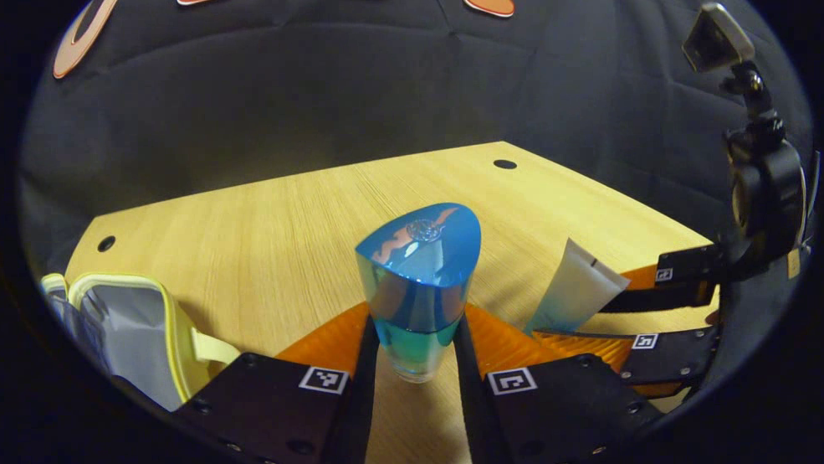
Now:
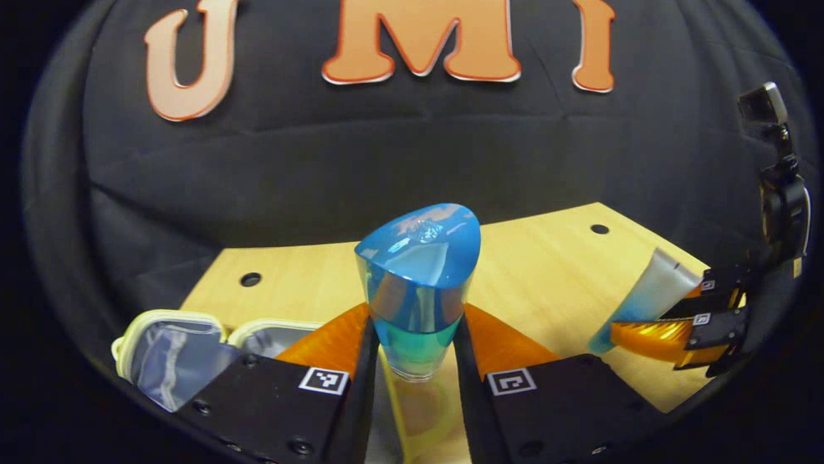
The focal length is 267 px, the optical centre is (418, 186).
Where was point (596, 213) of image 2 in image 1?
[501, 150]
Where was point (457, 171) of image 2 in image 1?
[314, 91]
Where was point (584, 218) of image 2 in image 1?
[486, 154]
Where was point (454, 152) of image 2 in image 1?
[310, 67]
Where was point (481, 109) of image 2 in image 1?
[344, 18]
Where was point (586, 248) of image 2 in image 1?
[492, 185]
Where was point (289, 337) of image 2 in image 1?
[117, 298]
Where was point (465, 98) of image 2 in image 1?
[327, 5]
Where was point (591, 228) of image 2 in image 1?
[495, 163]
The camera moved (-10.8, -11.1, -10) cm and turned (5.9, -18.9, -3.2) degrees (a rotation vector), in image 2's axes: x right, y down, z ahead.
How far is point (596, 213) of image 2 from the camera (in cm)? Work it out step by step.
In image 1: (501, 150)
Lens distortion: too large to triangulate
Depth ~ 68.1 cm
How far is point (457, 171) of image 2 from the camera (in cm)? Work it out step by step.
In image 1: (314, 91)
Lens distortion: too large to triangulate
Depth ~ 57.0 cm
